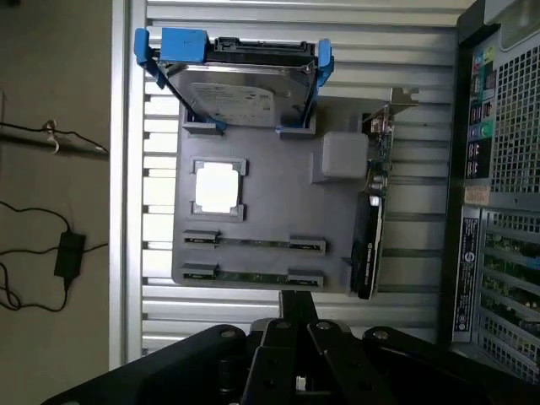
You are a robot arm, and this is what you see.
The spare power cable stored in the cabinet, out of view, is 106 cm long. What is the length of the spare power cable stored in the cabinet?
106 cm
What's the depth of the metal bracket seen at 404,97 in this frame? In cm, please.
22.7
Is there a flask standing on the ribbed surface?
No, there is not.
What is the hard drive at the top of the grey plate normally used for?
It is normally used for storing digital data.
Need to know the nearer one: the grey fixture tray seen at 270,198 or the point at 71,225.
grey fixture tray seen at 270,198
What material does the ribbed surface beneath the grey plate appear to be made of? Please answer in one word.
Metal
